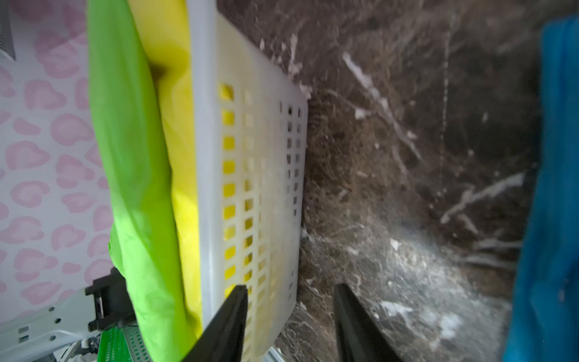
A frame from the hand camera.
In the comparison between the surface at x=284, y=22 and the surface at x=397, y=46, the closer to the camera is the surface at x=397, y=46.
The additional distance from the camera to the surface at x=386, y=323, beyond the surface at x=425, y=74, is 2.8 cm.
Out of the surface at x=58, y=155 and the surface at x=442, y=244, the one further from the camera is the surface at x=58, y=155.
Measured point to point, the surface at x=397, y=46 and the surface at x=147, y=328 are 24.5 cm apart.
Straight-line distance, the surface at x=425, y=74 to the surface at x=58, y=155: 72.0 cm.
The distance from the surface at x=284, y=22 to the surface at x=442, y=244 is 20.2 cm.
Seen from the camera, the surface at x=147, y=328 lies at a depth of 14.9 cm.
